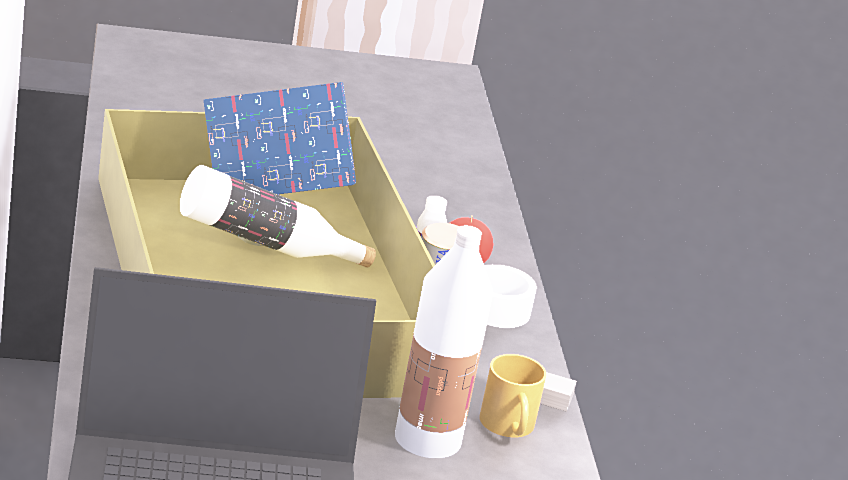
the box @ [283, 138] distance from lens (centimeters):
289
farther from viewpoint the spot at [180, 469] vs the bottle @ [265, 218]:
bottle @ [265, 218]
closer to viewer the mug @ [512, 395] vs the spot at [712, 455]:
mug @ [512, 395]
